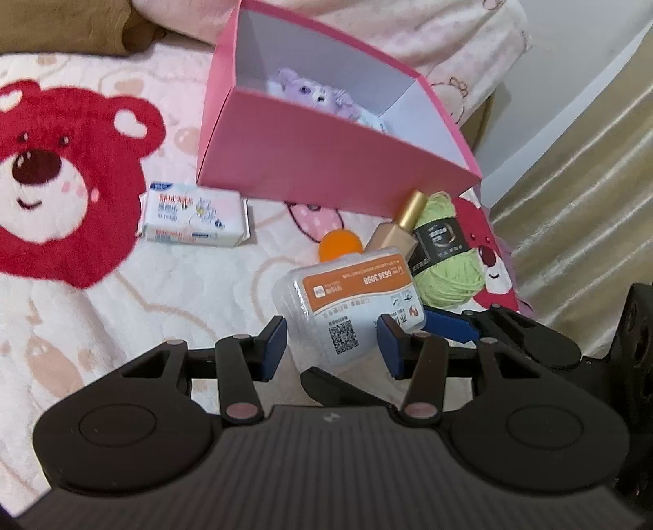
Checking: how far is the point at column 403, row 312 from my camera right now?
1) 17.6 centimeters 2) 11.5 centimeters
1
Checking: how far is the point at column 101, row 279 from my camera right now?
1) 16.3 centimeters 2) 25.5 centimeters
1
Checking: how far is the point at column 74, row 232 from my camera right now?
1) 16.2 centimeters 2) 34.5 centimeters
1
Checking: how far is the point at column 274, row 111 from my camera right now?
1) 44.9 centimeters 2) 28.2 centimeters 3) 17.8 centimeters 4) 71.3 centimeters
3
